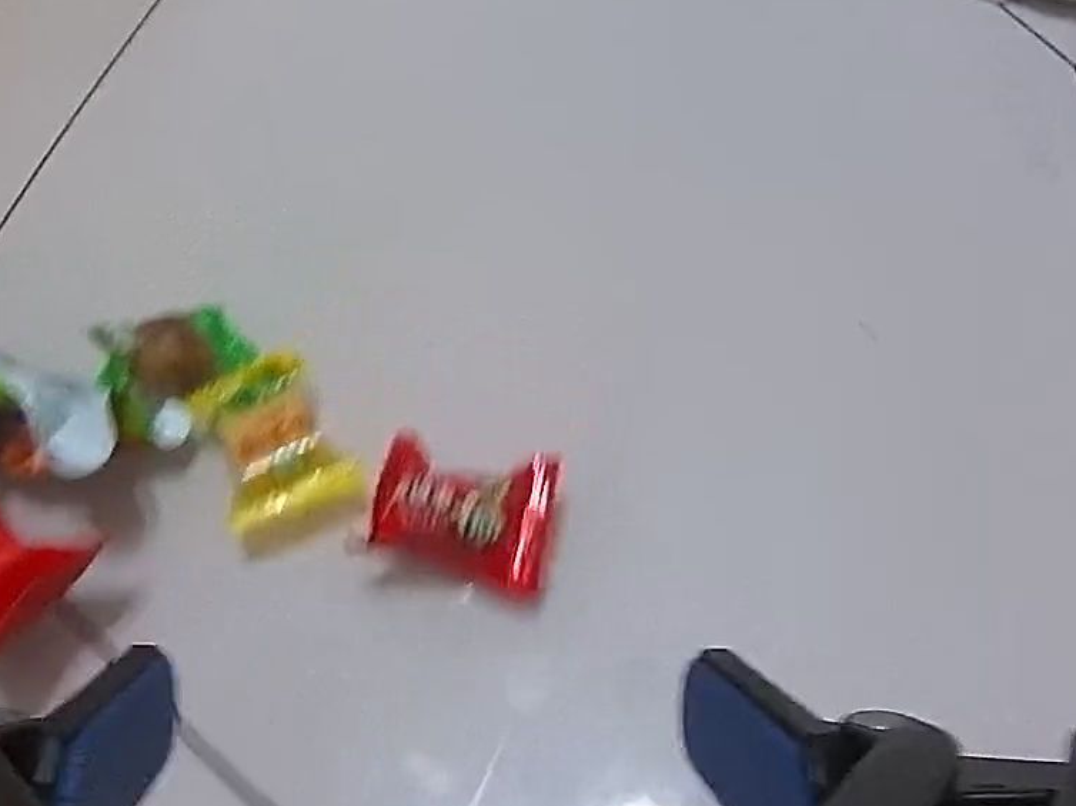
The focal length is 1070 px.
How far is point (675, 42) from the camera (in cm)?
34.8
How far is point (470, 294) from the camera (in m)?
0.288
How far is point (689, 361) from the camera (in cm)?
26.2
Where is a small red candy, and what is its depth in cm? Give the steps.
Position in the image: (488, 528)
Edges: (372, 500), (551, 528)
Apparent span = √((551 - 372)² + (528 - 500)²) = 181 px
Physical span ≈ 3.9 cm
Distance from the camera = focal length × physical span / apparent span = 1070 × 3.9 / 181 = 23.1 cm
